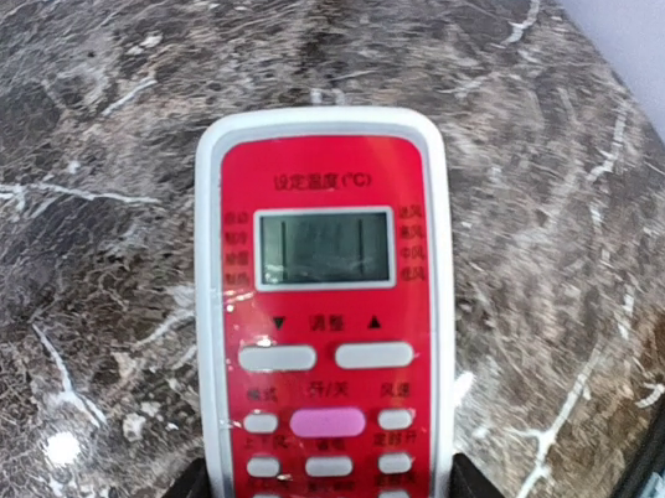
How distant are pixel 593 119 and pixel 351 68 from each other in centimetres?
27.4

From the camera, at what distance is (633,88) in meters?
0.47

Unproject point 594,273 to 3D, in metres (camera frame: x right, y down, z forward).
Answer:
(0.233, 0.021, 0.329)

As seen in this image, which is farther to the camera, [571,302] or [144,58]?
[571,302]

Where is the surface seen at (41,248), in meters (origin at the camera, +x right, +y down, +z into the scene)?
(-0.174, -0.001, 0.214)

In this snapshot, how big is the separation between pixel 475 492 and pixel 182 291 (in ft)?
0.66

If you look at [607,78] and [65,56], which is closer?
[65,56]

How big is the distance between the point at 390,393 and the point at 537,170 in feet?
1.04

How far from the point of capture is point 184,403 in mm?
220

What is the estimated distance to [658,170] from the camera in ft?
1.33

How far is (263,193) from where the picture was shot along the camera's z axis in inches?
3.28

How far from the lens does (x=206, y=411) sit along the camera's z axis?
0.08 meters

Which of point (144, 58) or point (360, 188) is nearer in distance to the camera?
point (360, 188)

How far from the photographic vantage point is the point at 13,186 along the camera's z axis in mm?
215

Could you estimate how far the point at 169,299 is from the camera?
0.757 ft

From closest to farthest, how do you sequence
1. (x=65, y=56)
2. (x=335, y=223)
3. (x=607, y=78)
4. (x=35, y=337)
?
1. (x=335, y=223)
2. (x=35, y=337)
3. (x=65, y=56)
4. (x=607, y=78)

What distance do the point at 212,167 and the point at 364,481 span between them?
0.234 feet

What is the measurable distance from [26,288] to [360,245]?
0.22 metres

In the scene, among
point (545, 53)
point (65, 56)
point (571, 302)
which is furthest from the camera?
point (545, 53)

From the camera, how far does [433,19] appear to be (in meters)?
0.34

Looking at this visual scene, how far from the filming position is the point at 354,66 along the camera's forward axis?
11.92 inches

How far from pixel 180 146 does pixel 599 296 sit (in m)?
0.36

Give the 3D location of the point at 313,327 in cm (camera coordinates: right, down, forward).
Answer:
(-0.4, 1.5, 8.1)
